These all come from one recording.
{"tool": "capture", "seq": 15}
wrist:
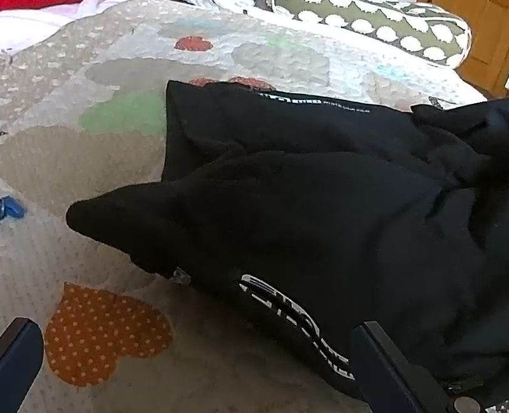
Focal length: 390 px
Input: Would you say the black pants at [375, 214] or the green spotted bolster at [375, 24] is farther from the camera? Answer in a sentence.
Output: Out of the black pants at [375, 214] and the green spotted bolster at [375, 24], the one further from the camera is the green spotted bolster.
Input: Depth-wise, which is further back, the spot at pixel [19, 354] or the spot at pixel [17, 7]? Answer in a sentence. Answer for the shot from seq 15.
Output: Looking at the spot at pixel [19, 354] and the spot at pixel [17, 7], the one further back is the spot at pixel [17, 7].
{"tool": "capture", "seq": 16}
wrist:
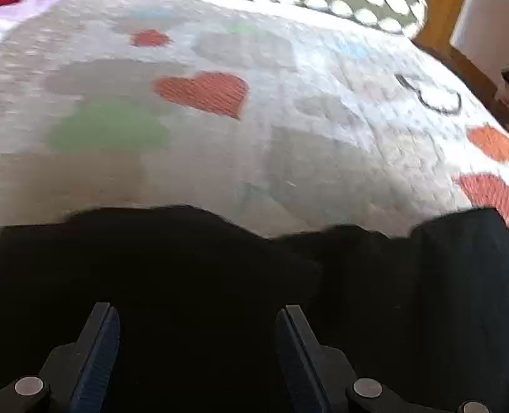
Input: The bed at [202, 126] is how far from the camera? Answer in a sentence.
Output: The camera sees the bed at [202, 126] at a depth of 31.2 cm.
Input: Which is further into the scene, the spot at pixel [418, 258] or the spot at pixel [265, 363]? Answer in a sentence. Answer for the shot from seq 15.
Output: Of the spot at pixel [418, 258] and the spot at pixel [265, 363], the more distant from the viewpoint is the spot at pixel [418, 258].
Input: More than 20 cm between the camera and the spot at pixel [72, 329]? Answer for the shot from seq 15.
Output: No
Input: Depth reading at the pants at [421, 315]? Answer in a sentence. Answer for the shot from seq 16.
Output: The estimated depth of the pants at [421, 315] from the camera is 17.3 cm.
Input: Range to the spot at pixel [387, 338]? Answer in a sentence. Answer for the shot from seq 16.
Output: From the lens, the spot at pixel [387, 338] is about 16.3 cm away.
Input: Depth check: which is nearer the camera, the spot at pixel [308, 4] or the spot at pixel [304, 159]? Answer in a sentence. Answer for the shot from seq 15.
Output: Out of the spot at pixel [308, 4] and the spot at pixel [304, 159], closest to the camera is the spot at pixel [304, 159].
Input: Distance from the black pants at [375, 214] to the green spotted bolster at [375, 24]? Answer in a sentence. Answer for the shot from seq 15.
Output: The green spotted bolster at [375, 24] and the black pants at [375, 214] are 55.1 cm apart.
